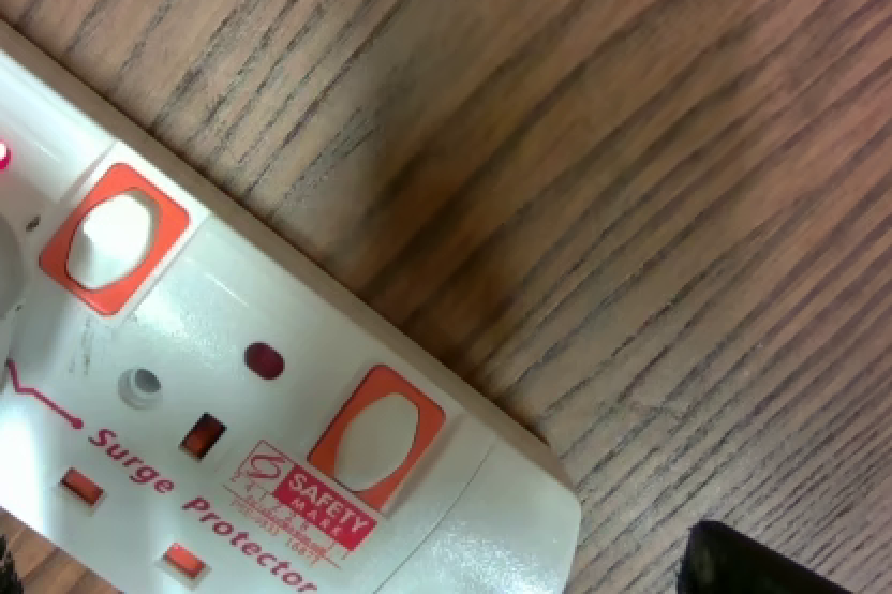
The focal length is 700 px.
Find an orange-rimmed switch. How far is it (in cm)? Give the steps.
Pixel: (387, 423)
Edges: (343, 484), (415, 386)
Size in pixels = √((415 − 343)² + (484 − 386)²) = 122 px
Actual size ≈ 2.1 cm
Depth = focal length × actual size ÷ size in pixels = 700 × 2.1 ÷ 122 = 12.0 cm
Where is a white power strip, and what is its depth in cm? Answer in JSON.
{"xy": [230, 440], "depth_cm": 11.7}
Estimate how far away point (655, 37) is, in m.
0.122
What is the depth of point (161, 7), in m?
0.126
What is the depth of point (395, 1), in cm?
12.3
